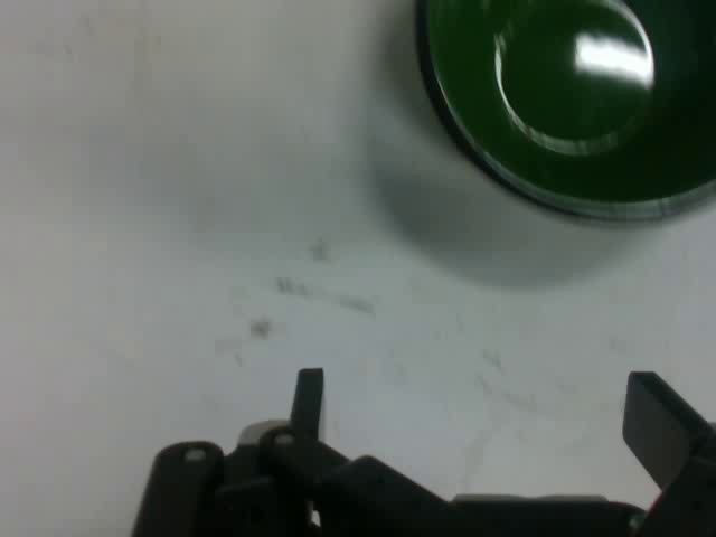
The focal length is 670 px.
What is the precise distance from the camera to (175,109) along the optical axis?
323 millimetres

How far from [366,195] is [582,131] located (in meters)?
0.11

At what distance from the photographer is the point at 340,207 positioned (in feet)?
1.06

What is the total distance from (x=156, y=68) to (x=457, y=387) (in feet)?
0.69

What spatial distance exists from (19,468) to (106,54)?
0.654 ft

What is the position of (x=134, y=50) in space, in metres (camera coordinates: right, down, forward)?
(-0.106, -0.103, 0.323)

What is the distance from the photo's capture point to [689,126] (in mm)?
301

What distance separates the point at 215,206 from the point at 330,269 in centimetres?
6.3

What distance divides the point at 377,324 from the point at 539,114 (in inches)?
4.96

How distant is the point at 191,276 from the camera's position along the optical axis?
1.058ft

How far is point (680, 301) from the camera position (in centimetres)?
32.9

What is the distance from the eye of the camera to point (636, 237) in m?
0.33

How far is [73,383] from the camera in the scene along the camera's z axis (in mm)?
322

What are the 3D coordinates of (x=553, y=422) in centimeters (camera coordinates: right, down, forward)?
(9.3, 7.4, 32.6)

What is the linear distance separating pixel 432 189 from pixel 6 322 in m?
0.21

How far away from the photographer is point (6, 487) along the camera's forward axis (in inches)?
12.60

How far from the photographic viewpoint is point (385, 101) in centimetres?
32.4

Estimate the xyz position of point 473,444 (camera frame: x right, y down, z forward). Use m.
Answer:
(0.055, 0.085, 0.325)
